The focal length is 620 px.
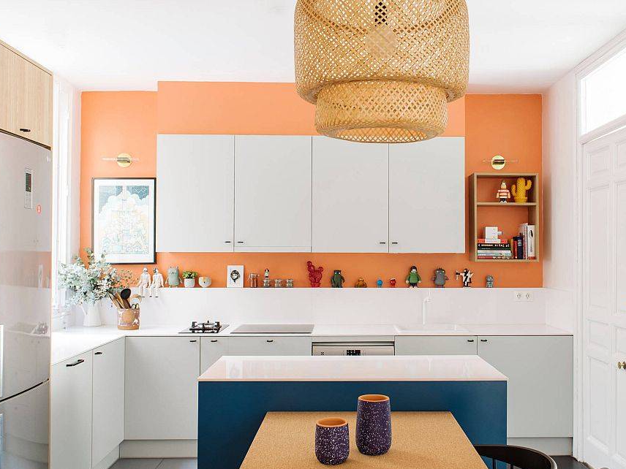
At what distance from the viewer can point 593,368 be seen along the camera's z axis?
13.1ft

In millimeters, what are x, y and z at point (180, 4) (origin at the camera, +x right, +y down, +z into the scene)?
(-692, -1216, 3304)

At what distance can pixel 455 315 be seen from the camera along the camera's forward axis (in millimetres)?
4842

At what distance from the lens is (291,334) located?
4.35 m

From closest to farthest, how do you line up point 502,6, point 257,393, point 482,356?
point 257,393
point 502,6
point 482,356

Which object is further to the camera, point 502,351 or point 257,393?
point 502,351

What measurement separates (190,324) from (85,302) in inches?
30.8

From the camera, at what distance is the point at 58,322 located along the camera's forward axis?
15.3 ft

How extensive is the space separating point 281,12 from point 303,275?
2.20 meters

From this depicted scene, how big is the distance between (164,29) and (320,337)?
2231 mm

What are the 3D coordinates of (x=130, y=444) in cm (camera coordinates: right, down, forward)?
(-125, 145, 442)

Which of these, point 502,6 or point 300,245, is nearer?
point 502,6

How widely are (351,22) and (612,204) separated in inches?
110

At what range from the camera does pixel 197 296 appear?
4.89m

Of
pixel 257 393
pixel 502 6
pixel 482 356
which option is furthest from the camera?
pixel 482 356

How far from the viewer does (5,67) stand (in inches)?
108

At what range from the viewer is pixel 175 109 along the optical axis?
15.8 ft

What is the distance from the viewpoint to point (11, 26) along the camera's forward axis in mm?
3693

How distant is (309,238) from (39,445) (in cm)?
221

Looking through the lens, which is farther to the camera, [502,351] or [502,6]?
[502,351]

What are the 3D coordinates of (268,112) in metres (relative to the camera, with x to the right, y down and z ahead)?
(-0.35, -0.95, 4.84)

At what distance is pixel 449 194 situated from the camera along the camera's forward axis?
4.54 m

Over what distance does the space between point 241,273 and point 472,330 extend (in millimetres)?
1819
